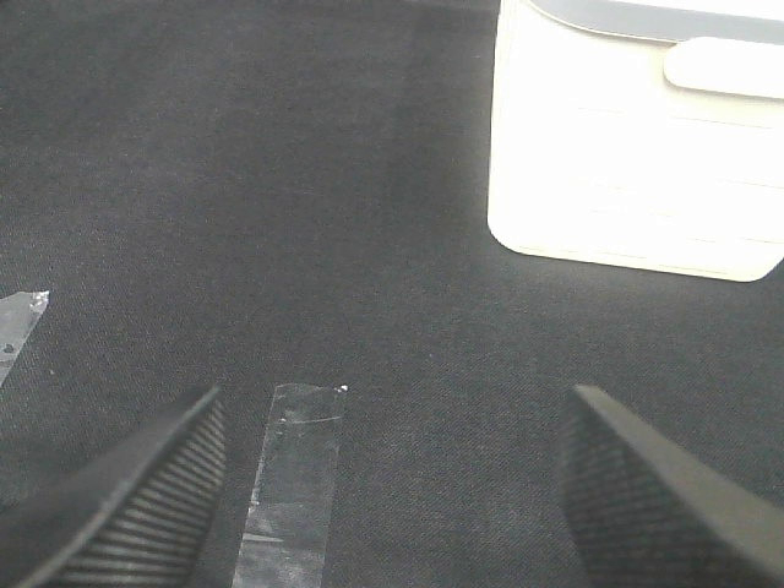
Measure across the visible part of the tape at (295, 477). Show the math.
Actual span ~ 4.6 cm
Edges: (255, 483), (334, 493)
Span in the image = sqrt((334 - 255)**2 + (493 - 483)**2) = 80 px
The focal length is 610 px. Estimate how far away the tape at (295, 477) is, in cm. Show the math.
Depth = focal length * actual span / span in the image = 610 * 4.6 / 80 = 35.1 cm
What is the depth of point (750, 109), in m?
0.327
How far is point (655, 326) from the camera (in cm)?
43.0
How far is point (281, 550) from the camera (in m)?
0.330
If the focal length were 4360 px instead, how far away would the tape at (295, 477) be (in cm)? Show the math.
Depth = focal length * actual span / span in the image = 4360 * 4.6 / 80 = 250.7 cm
